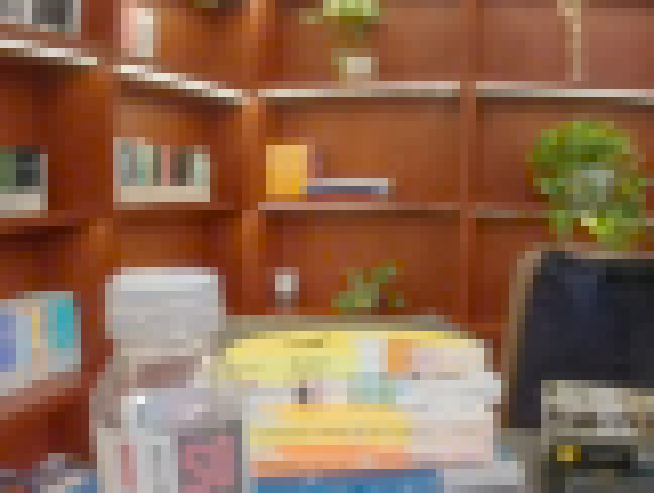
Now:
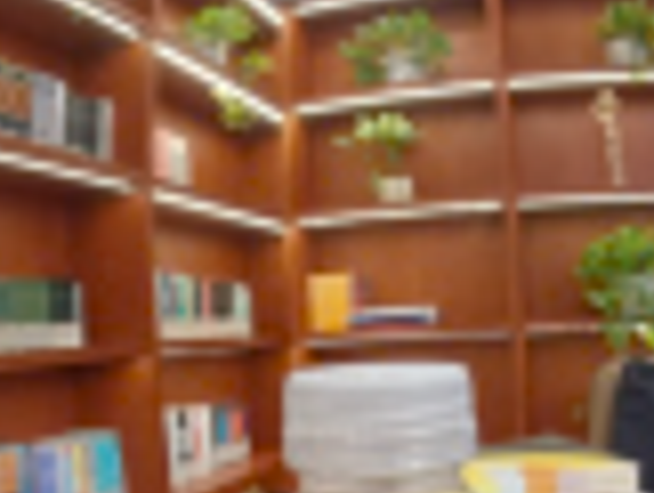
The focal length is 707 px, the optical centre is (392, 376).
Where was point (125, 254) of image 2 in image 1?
[88, 124]
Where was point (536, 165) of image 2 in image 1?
[499, 53]
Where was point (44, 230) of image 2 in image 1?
[13, 101]
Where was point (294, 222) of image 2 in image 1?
[257, 93]
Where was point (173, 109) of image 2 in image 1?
out of view
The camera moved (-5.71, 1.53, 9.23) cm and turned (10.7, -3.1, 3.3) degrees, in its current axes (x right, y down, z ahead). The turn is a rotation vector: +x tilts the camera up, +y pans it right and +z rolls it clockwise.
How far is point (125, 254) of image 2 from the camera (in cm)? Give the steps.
Same point in image 1: (88, 124)
Lens distortion: too large to triangulate
Estimated depth ≈ 183.3 cm
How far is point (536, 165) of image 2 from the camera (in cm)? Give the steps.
Same point in image 1: (499, 53)
Lens distortion: too large to triangulate
Estimated depth ≈ 247.9 cm
